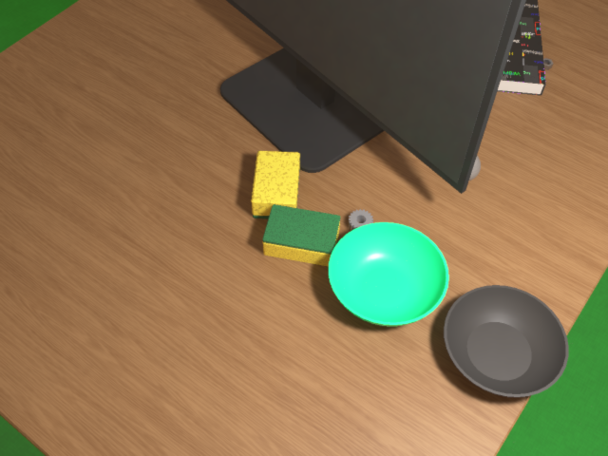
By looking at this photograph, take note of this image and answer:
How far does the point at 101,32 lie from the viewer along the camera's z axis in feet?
3.648

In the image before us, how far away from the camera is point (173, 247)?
0.879 m

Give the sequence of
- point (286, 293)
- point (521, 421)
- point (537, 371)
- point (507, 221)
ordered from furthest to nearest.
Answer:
point (521, 421) > point (507, 221) > point (286, 293) > point (537, 371)

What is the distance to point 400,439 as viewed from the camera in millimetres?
742

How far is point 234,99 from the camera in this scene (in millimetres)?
1016

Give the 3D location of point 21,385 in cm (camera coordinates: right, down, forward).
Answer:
(-31.0, 17.2, 77.3)

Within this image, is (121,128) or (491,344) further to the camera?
(121,128)

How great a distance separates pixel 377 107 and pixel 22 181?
478 mm

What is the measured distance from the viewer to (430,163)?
847 millimetres

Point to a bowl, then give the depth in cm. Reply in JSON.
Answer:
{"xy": [506, 340], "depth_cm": 80.5}

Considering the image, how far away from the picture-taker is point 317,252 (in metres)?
0.844

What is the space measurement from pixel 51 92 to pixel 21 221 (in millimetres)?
233

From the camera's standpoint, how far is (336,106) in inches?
39.71

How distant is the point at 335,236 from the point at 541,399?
1067 millimetres

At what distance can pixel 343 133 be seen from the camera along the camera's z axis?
97.9cm

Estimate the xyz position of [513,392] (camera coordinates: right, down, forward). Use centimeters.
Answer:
(22.2, 17.5, 74.8)

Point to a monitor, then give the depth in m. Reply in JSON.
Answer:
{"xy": [382, 71], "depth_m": 0.823}

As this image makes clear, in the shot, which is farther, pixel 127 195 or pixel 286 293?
pixel 127 195

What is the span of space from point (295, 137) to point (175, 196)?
0.185 m
